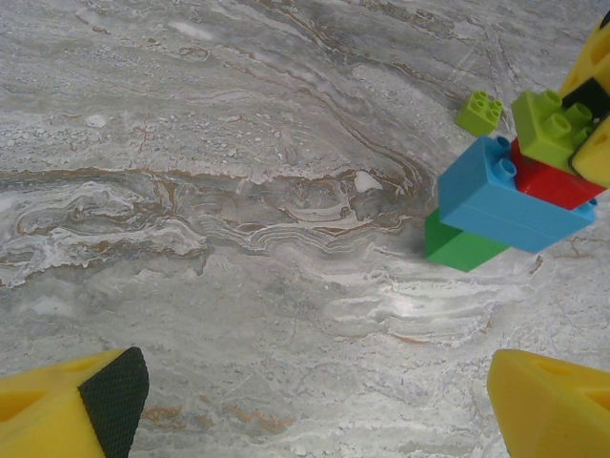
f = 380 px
Q: If the blue block seen at (481,202) were knocked straight sideways toward the closer of the photo's left and right edges, which edge would it head for, right or left?
A: right
Q: Compared with the blue block seen at (481,202), does the lime-green studded plastic brick seen at (479,114) need the focus ring turned more toward infinity?
A: yes
Q: Drag the green brick seen at (456,248) horizontally toward the nearest side edge of the frame. Which of its sides is at the back, left or right?
A: left
